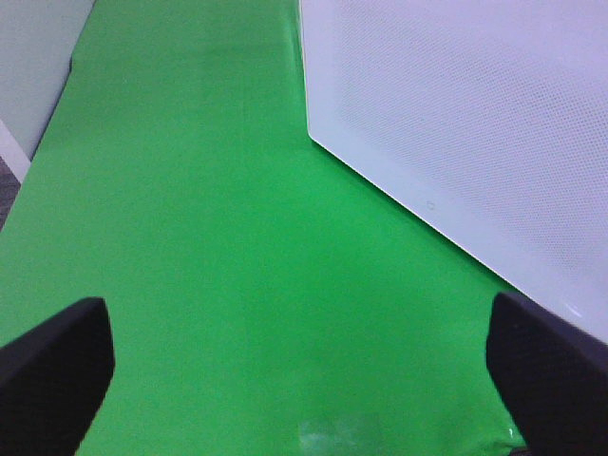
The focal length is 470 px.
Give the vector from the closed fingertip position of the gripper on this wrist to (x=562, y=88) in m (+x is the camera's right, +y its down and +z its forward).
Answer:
(0.155, -0.102, 0.161)

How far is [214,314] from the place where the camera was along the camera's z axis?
16.51 inches

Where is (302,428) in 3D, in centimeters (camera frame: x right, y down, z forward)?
(0.0, 16.3, 34.8)

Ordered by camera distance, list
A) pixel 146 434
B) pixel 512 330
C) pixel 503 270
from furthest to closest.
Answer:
pixel 503 270 > pixel 146 434 > pixel 512 330

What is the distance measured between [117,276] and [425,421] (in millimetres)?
304

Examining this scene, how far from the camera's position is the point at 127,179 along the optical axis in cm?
55.2

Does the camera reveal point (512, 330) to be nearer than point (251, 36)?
Yes

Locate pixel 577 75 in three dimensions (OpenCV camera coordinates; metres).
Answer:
(0.157, -0.076, 0.271)

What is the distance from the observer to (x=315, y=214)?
49.1cm

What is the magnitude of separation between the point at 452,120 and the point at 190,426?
30.8 centimetres

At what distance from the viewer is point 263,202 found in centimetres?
50.9

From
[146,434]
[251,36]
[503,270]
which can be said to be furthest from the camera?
[251,36]

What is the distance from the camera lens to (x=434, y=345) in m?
0.383

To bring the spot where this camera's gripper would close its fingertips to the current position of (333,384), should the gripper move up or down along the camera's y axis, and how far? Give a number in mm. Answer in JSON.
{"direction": "down", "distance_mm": 107}

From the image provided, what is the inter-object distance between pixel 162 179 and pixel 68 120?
0.200 m

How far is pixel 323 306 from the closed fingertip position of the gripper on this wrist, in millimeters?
302

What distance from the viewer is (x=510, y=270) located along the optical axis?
0.401 metres

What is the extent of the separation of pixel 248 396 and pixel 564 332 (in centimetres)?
31.2

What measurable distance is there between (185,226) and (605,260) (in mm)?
372

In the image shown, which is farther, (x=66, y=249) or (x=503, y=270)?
(x=66, y=249)

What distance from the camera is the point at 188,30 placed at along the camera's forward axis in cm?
78.8

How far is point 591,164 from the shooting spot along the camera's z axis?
29.2 cm

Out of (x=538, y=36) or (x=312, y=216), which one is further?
(x=312, y=216)

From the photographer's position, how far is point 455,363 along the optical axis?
1.221 feet

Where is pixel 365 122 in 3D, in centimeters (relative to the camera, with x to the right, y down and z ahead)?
(6.1, -8.3, 45.7)

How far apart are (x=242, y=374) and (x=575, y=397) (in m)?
0.323

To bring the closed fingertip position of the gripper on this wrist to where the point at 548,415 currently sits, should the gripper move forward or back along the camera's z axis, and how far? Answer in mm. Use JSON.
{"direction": "back", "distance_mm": 24}
